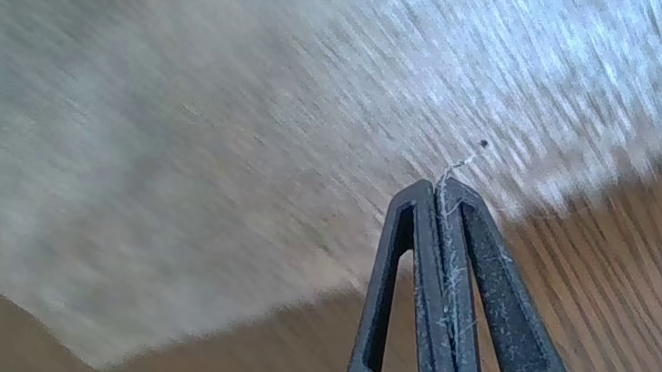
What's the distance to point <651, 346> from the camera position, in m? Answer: Approximately 0.177 metres.
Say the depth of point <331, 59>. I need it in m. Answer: Approximately 0.187 metres.
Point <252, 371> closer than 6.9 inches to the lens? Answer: No.
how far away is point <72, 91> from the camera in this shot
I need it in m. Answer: Approximately 0.264 metres.
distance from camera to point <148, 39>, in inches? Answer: Approximately 8.8 inches.
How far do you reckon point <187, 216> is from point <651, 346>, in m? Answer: Approximately 0.184 metres.
